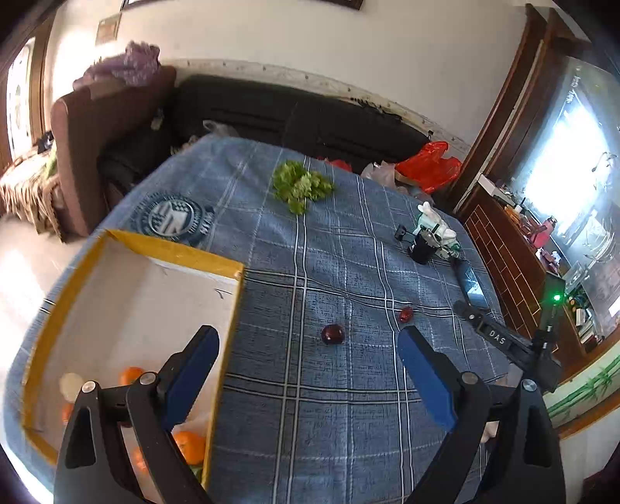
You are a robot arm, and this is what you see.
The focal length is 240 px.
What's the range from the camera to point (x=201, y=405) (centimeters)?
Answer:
roughly 19.9 cm
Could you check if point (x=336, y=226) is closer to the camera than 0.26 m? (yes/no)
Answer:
no
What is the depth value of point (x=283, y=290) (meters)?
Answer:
roughly 0.337 m
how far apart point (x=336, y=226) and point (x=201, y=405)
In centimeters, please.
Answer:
roughly 38.9 cm
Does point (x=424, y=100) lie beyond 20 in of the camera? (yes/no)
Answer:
yes
